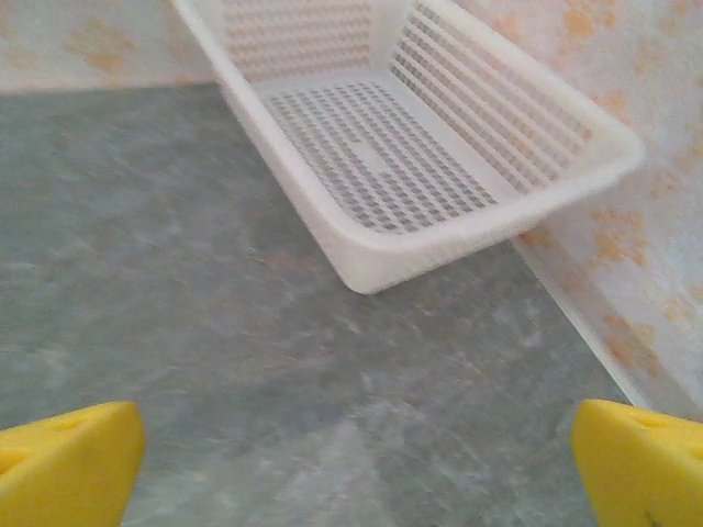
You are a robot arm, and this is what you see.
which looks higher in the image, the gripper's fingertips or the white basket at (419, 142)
the white basket at (419, 142)
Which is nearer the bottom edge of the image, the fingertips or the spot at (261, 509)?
the spot at (261, 509)
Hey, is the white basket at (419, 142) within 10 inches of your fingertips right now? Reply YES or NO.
NO
